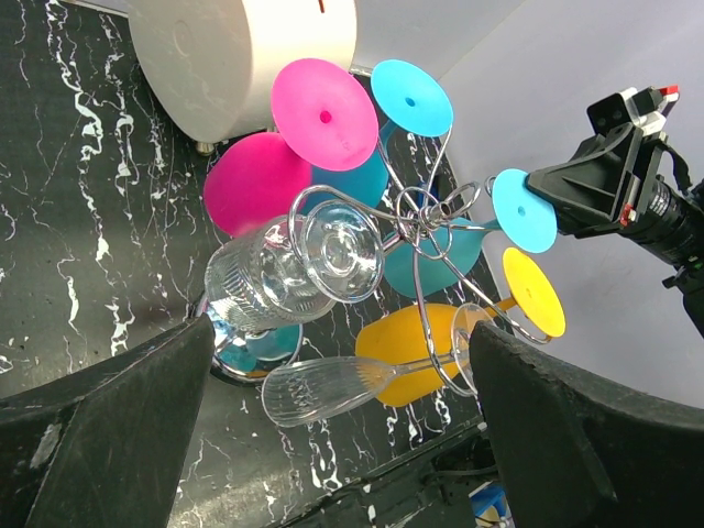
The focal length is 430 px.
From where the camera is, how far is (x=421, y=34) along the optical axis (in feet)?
2.907

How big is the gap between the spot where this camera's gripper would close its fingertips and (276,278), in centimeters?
9.6

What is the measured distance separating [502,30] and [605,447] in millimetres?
1038

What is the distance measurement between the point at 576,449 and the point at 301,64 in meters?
0.255

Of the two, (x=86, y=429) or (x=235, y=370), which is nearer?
(x=86, y=429)

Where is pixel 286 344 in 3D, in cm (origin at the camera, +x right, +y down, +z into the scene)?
(-7.3, 9.9, 54.8)

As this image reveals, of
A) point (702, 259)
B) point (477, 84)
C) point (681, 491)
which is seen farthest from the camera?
point (477, 84)

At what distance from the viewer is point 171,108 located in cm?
56.4

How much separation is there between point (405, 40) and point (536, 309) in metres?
0.763

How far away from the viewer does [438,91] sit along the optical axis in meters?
0.353

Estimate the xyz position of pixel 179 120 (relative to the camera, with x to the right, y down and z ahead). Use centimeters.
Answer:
(-21.5, -19.2, 56.2)

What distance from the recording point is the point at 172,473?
11.4 centimetres

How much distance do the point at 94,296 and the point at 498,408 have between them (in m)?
0.465

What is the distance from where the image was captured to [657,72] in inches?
27.43

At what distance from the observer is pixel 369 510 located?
559 mm

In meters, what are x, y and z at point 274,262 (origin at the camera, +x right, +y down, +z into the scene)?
(-0.038, -0.003, 0.237)

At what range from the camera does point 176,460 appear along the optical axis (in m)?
0.118

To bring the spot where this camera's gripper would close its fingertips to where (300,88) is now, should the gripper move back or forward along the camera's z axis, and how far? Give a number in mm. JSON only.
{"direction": "forward", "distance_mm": 114}

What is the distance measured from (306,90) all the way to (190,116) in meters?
0.335

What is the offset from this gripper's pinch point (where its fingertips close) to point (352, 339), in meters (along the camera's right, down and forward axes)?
(0.014, 0.088, 0.491)

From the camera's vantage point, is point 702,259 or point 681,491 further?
point 702,259

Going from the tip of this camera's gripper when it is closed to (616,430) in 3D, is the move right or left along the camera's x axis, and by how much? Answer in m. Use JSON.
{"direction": "right", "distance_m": 0.045}

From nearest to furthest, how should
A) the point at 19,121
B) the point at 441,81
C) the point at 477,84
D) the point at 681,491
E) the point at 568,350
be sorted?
the point at 681,491 < the point at 19,121 < the point at 568,350 < the point at 477,84 < the point at 441,81

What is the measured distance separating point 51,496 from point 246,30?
1.460ft

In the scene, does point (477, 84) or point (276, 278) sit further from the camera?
point (477, 84)

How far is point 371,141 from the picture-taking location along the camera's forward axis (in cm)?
28.2

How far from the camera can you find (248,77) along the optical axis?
0.445m
